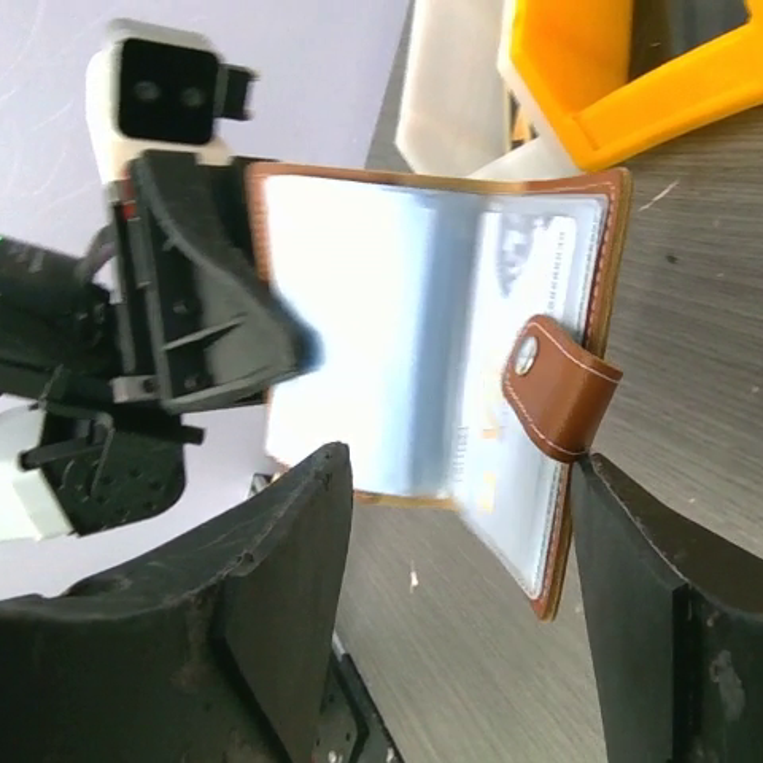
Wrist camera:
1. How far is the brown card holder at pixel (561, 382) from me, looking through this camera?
13.6 cm.
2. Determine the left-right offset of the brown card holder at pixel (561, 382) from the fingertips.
Looks like 2.0 cm right.
